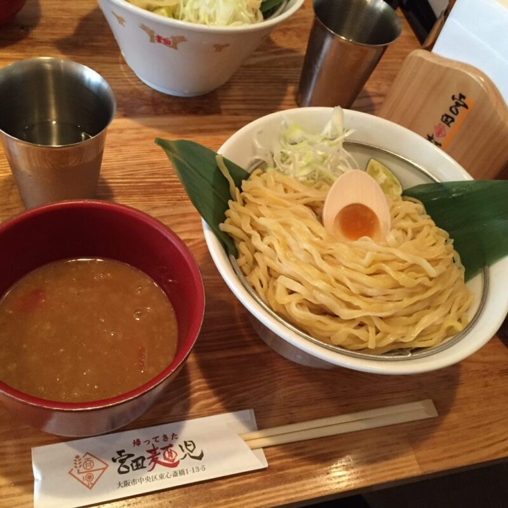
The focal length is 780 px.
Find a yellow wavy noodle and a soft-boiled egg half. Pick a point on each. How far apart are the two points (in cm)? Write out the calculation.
Yellow wavy noodle: at (348, 272), depth ~ 51.0 cm
Soft-boiled egg half: at (356, 208), depth ~ 54.4 cm
Gap in the image plane ~ 4.5 cm
Depth gap = 54.4 - 51.0 = 3.4 cm
Distance = sqrt(gap in the image plane**2 + depth gap**2) = sqrt(4.5**2 + 3.4**2) = 5.6 cm
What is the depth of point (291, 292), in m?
0.505
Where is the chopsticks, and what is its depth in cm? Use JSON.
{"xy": [341, 423], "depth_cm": 50.8}
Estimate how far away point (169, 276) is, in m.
0.490
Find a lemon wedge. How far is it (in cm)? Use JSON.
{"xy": [384, 178], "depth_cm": 58.8}
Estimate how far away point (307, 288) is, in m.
0.499
